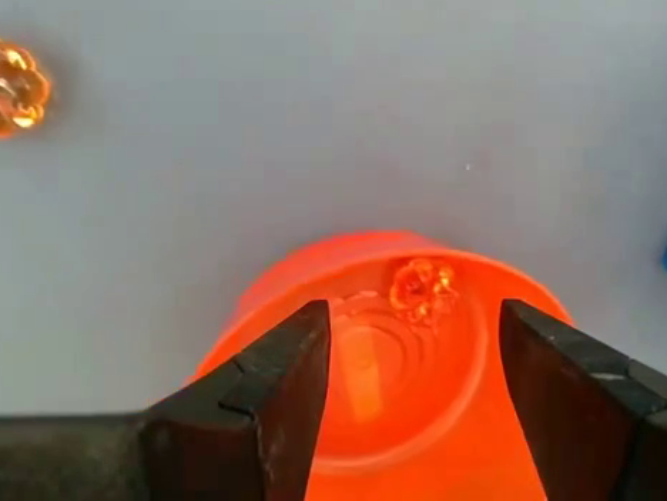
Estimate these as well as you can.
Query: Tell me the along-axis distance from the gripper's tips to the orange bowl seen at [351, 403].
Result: 0.036 m along the approach axis.
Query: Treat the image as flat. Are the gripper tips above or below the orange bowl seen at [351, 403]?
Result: The gripper tips appear above the orange bowl seen at [351, 403] in the image.
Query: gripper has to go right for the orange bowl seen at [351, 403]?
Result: no
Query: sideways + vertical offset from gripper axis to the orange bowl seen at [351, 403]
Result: The gripper should go 0.018 m to the left and 0.053 m down.
